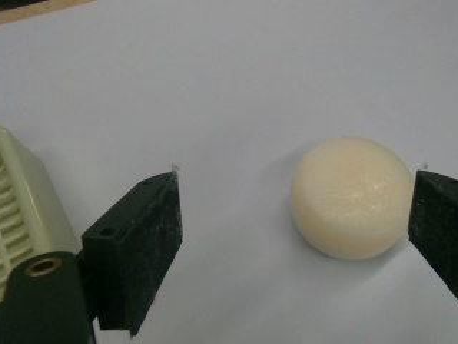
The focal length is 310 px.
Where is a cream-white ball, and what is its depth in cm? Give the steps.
Pixel: (352, 181)
Endpoints: (341, 258), (359, 138)
Size in the image = sqrt((359 - 341)^2 + (258 - 138)^2) = 121 px
Physical size ≈ 6.7 cm
Depth = focal length * physical size / size in the image = 310 * 6.7 / 121 = 17.2 cm
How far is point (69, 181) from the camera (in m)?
0.196
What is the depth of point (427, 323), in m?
0.155
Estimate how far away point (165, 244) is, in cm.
8.5
